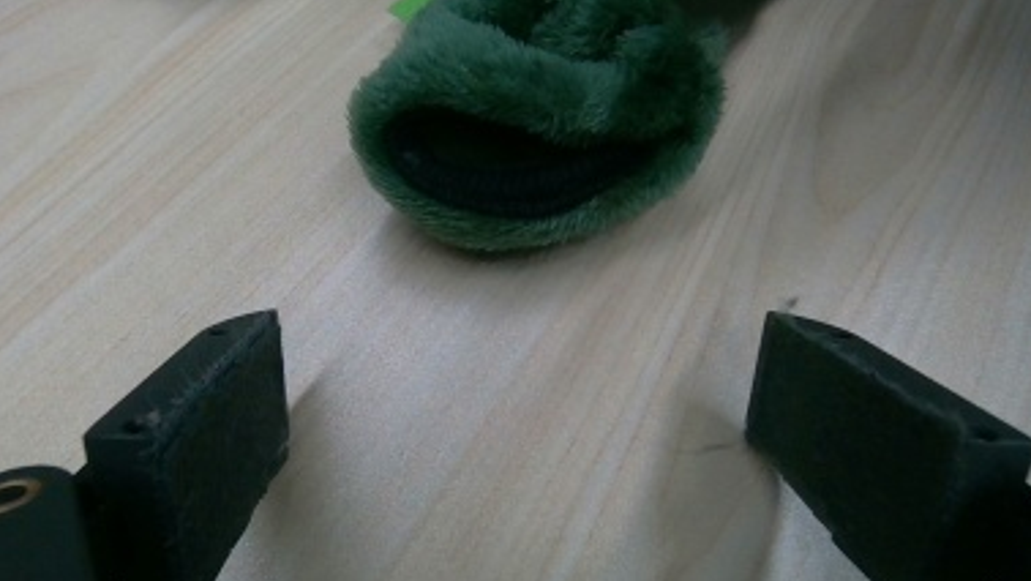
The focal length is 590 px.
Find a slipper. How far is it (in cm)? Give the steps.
Position in the image: (535, 121)
Endpoints: (350, 115), (715, 115)
Apparent span = 715 - 350 = 365 px
Actual span ~ 6.6 cm
Depth = focal length * actual span / apparent span = 590 * 6.6 / 365 = 10.7 cm
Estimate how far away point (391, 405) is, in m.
0.106
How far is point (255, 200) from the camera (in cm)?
12.7
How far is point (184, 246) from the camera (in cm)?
12.1
